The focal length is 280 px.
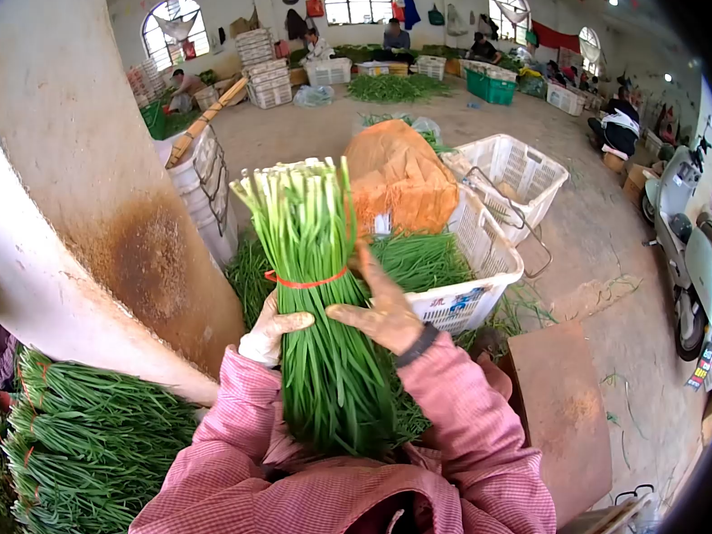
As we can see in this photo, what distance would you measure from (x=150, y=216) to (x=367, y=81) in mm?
3136

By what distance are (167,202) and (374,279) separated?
0.52 metres

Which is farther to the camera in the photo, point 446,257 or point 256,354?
point 446,257

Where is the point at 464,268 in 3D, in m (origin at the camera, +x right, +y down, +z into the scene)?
(0.413, 0.004, 0.994)

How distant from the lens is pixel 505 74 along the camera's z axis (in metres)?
2.36

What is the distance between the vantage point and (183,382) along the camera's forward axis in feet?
1.86

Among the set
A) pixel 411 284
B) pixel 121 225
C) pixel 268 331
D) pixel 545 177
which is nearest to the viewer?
pixel 268 331

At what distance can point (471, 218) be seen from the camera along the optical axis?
3.127ft

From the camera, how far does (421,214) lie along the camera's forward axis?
3.314 feet

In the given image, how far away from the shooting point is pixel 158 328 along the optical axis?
40.6 cm

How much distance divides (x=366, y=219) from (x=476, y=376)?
78.7 cm

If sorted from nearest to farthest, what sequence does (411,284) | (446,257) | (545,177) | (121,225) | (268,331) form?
(268,331)
(121,225)
(411,284)
(446,257)
(545,177)

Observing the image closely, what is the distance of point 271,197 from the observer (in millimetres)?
259

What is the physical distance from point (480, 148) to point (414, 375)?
136.2cm

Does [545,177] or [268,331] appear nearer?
[268,331]

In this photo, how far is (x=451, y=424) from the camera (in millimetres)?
265

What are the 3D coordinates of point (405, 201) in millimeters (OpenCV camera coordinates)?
(182, -233, 972)

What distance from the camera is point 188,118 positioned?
3.08m

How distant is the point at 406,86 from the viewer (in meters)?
2.64

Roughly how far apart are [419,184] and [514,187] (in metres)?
1.00

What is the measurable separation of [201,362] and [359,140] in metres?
1.08

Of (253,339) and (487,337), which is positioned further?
(487,337)

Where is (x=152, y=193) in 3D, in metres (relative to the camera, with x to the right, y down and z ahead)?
(-0.428, -0.161, 0.459)
